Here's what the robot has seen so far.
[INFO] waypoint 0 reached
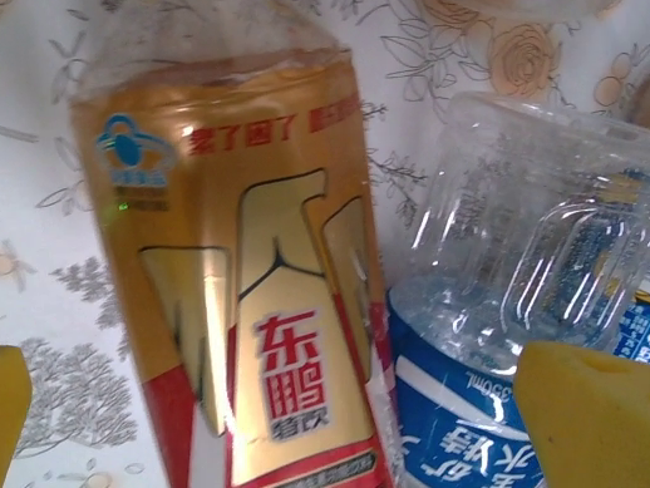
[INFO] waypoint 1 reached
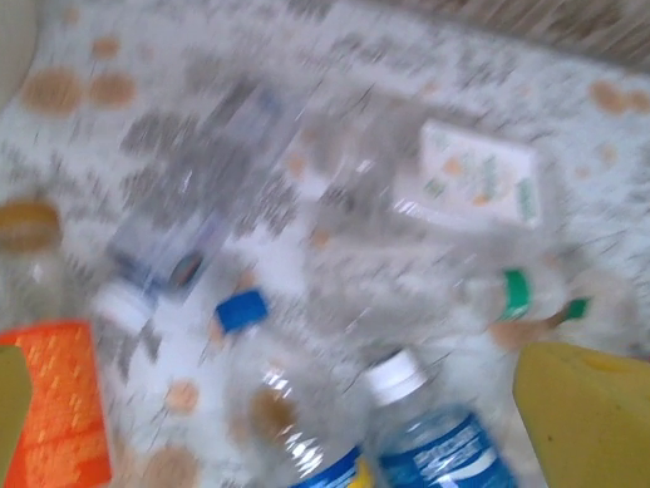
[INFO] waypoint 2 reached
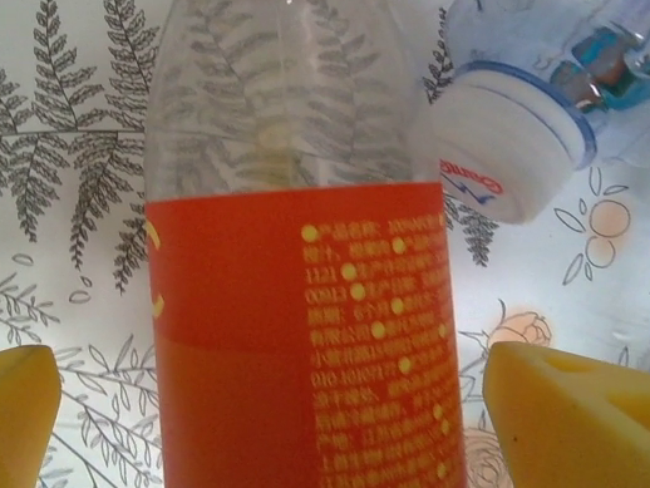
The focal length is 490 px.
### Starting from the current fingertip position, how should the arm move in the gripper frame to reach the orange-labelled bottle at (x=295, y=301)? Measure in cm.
0.3 right; 2.7 up; 1.3 back

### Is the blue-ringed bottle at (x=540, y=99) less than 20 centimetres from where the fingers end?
Yes

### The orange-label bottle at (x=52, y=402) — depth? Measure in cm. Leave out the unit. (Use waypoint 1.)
21.6

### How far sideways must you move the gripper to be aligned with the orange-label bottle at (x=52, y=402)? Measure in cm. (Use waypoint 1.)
9.6 left

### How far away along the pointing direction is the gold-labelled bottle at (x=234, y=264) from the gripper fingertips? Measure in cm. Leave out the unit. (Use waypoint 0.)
0.8

